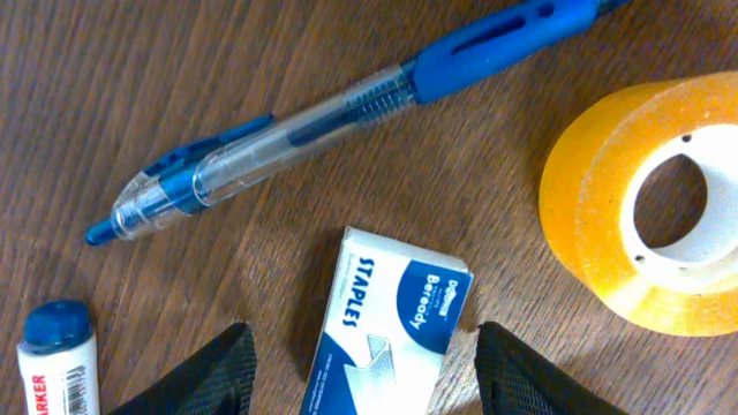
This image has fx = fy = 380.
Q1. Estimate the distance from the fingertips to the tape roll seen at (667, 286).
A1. 70 millimeters

